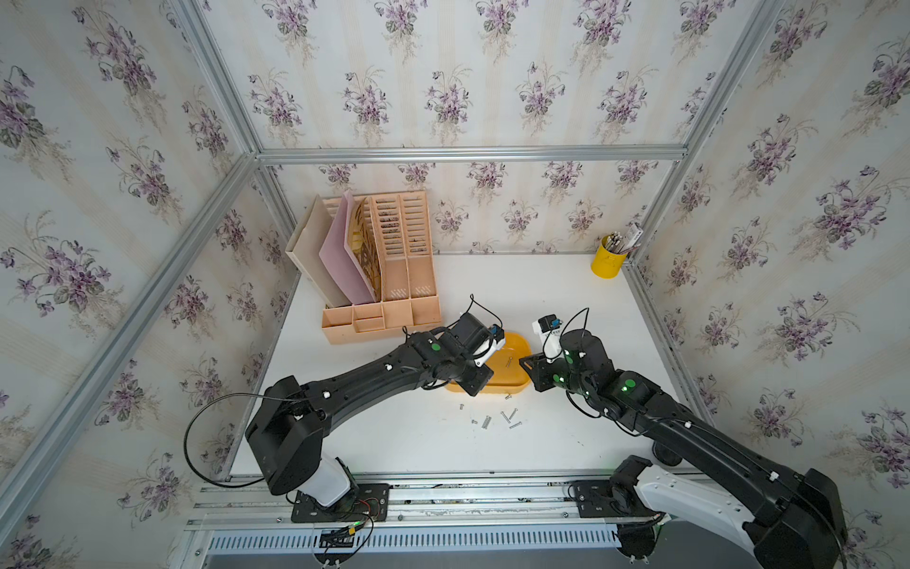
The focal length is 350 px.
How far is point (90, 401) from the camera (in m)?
0.506
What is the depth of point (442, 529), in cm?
72.2
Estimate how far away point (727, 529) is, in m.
0.493
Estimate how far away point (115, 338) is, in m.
0.561
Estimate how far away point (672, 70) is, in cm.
83.8
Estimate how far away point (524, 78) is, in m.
0.856
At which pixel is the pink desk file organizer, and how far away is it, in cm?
(389, 245), 116.4 cm
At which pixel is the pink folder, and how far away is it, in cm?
(356, 289), 97.4 cm
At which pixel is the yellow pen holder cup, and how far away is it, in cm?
(606, 263), 111.5 cm
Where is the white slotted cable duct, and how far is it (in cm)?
(215, 546), 70.1 cm
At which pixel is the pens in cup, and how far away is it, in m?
(624, 244), 1.095 m
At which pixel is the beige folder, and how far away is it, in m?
(306, 245), 0.848 m
